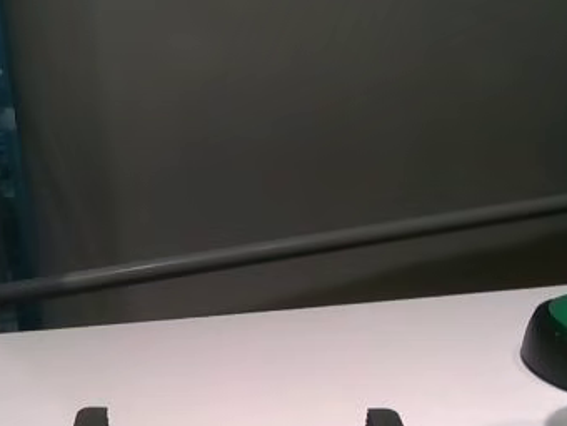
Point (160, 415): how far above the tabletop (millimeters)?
0 mm

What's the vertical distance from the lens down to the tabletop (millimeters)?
213 mm

